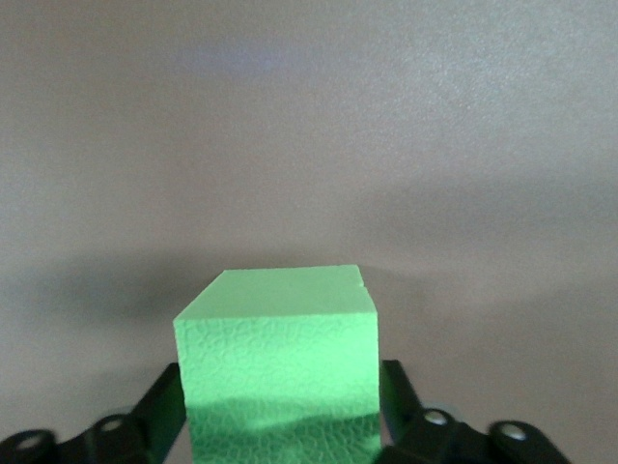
[request] Looking at this frame, how far are the fingertips from the green foam cube located at (279,371) in cm? Return JSON.
[reply] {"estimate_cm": 5.9}
